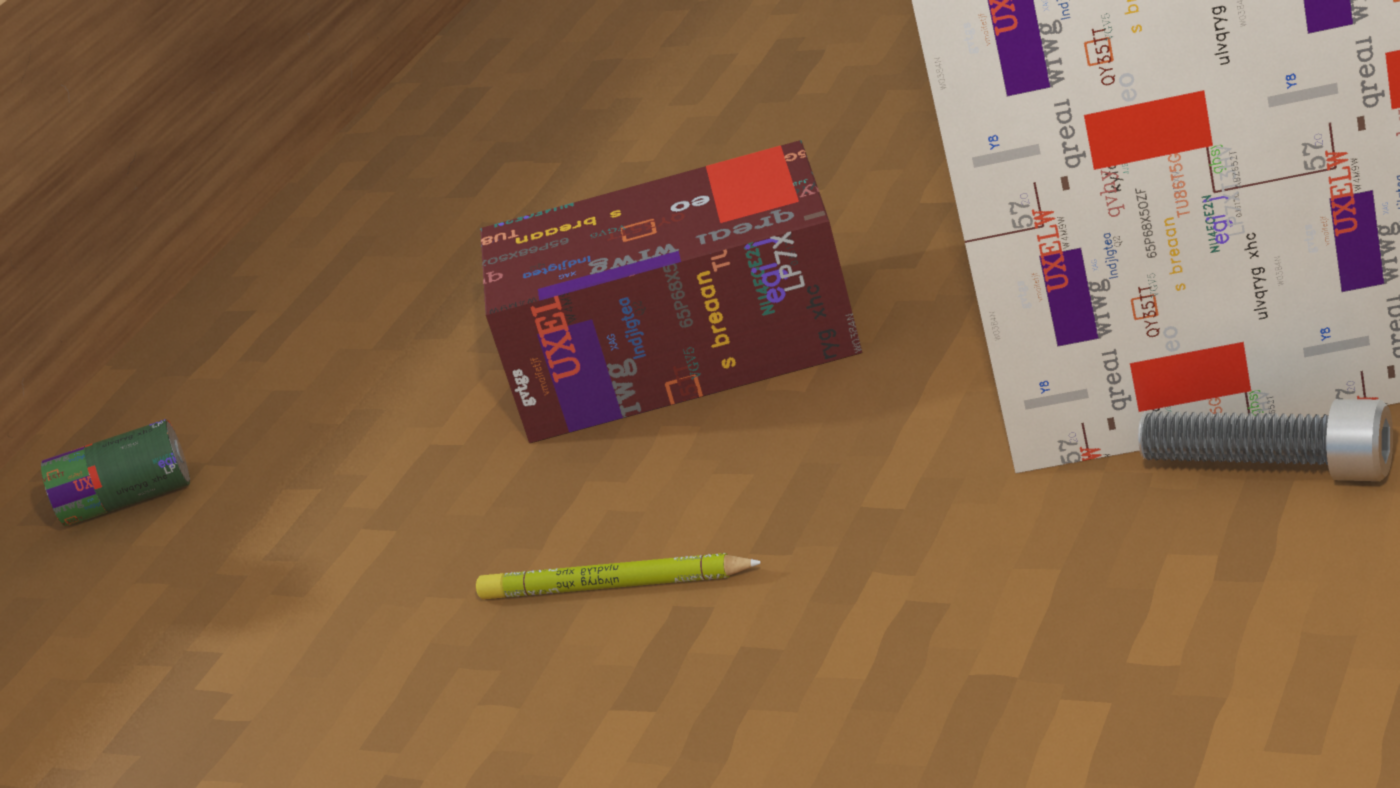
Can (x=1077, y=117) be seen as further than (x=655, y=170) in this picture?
No

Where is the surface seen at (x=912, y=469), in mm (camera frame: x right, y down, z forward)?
(88, 31, 1016)

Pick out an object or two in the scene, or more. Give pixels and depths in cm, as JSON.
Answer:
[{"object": "box", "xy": [666, 292], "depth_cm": 107.8}, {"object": "bolt", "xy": [1278, 439], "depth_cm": 93.6}]

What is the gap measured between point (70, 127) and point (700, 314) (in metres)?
0.452

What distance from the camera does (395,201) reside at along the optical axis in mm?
1370

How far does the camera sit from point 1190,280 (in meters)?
0.944

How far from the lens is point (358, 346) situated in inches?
48.53

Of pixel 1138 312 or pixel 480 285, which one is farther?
pixel 480 285

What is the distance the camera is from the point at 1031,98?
906 millimetres

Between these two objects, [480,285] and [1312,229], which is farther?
[480,285]

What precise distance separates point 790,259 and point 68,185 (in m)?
0.478

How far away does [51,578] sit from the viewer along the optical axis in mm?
1114

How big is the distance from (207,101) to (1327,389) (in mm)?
752

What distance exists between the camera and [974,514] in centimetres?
97.8

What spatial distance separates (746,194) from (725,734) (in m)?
0.301

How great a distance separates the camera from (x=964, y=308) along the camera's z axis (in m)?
1.116

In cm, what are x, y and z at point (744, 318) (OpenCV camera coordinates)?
(2.0, -3.4, 108.9)

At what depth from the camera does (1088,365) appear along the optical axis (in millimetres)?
966
